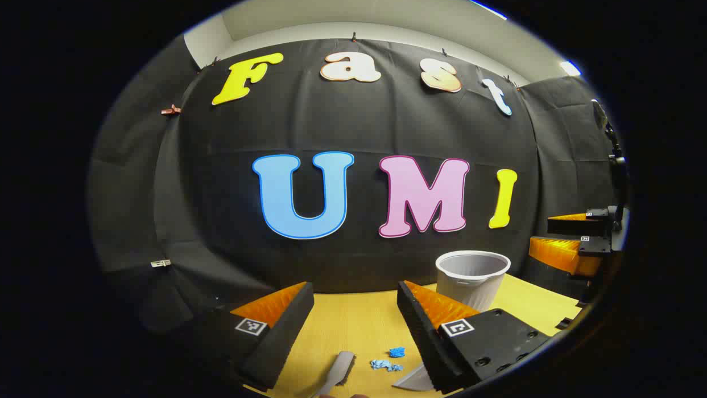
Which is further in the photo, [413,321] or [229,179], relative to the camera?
[229,179]

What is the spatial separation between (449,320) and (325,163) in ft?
1.698

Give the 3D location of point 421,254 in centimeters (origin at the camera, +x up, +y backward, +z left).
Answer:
(-22.7, -60.0, -24.8)

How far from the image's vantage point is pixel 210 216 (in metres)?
0.496

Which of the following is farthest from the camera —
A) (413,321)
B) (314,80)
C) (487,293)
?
(314,80)

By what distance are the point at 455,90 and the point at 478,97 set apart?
0.134 metres

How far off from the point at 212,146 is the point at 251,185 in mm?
246

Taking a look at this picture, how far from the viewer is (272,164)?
504 millimetres

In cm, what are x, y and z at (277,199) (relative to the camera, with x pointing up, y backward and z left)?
(0.1, -52.0, 23.2)

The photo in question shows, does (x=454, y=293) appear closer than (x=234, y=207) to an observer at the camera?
Yes

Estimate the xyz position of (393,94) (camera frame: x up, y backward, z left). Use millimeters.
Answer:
(405, -514, -135)

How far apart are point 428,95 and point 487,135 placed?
1.025ft

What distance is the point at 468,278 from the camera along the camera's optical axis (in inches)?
12.28

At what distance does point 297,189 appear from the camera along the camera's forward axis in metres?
0.527

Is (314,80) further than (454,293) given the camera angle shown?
Yes

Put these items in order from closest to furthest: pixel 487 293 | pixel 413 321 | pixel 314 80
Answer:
pixel 413 321 < pixel 487 293 < pixel 314 80

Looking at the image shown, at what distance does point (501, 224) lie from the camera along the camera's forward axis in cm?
60.9

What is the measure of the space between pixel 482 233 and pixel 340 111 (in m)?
0.748

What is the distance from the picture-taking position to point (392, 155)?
0.548 meters

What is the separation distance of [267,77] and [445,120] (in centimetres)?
67.6

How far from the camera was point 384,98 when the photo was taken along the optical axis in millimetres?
515

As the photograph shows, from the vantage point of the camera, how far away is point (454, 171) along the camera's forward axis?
1.875 ft

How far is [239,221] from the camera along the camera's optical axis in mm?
514
